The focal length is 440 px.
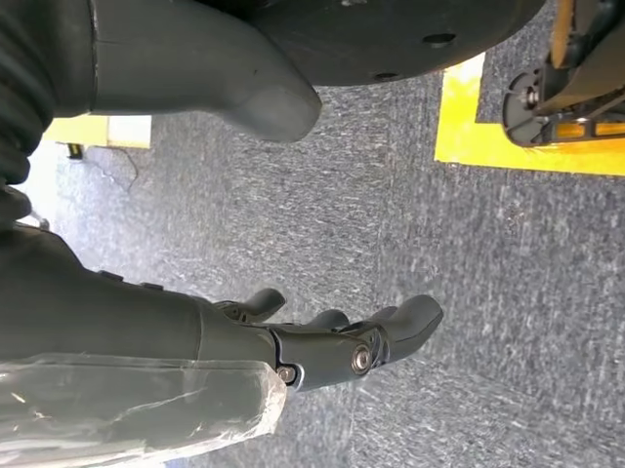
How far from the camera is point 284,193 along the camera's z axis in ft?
3.76

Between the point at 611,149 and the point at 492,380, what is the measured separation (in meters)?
0.43

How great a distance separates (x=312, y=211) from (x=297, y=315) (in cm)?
27.9

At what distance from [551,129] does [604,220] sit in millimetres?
157

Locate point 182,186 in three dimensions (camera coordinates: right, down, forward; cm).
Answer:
(-45.3, -16.5, 153.4)

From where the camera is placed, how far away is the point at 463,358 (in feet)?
2.66

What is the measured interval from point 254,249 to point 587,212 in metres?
0.85

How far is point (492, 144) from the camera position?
74.6 cm

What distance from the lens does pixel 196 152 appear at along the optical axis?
145.0 cm

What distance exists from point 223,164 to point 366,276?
628 mm

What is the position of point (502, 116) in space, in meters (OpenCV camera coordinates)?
(0.319, -0.198, 0.722)

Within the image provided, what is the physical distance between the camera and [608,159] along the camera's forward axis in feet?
2.03

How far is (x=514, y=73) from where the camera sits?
715mm

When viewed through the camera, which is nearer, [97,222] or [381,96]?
[381,96]

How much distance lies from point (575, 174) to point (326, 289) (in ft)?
1.94

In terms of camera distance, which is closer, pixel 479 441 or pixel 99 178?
pixel 479 441

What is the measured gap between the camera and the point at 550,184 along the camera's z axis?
2.231ft

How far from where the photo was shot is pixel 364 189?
95.5cm

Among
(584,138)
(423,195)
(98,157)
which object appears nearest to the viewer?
(584,138)

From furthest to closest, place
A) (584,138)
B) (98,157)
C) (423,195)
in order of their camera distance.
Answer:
(98,157), (423,195), (584,138)

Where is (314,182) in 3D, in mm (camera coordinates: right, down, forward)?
(7, -124, 1064)

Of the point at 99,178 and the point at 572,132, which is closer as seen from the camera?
the point at 572,132

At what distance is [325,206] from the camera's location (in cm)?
104.3
